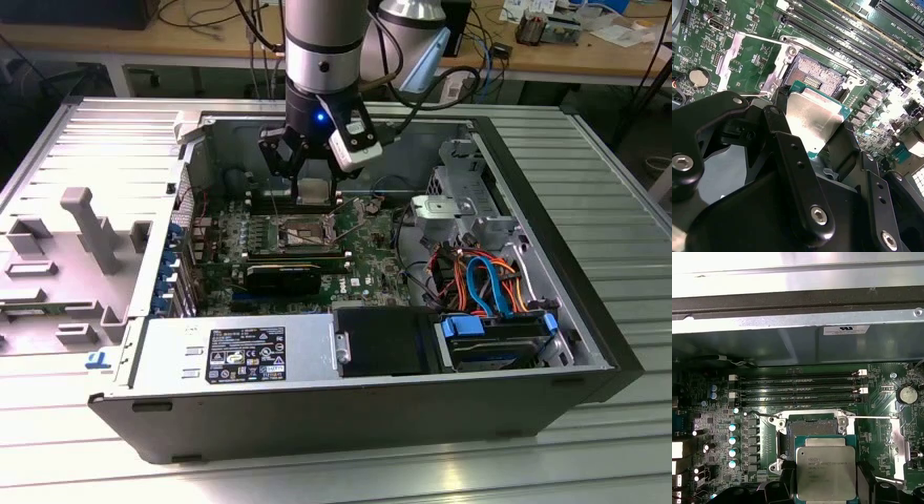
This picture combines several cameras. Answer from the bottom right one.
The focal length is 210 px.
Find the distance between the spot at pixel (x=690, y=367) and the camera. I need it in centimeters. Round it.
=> Roughly 25 cm.
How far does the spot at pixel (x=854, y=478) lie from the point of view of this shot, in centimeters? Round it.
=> Roughly 14 cm.
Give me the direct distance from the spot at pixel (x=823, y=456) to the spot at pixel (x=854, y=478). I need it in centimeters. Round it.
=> Roughly 3 cm.
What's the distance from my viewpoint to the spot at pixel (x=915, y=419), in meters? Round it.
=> Roughly 0.23 m.
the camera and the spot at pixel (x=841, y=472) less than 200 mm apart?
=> Yes.
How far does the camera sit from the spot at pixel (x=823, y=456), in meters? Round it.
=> Roughly 0.15 m.
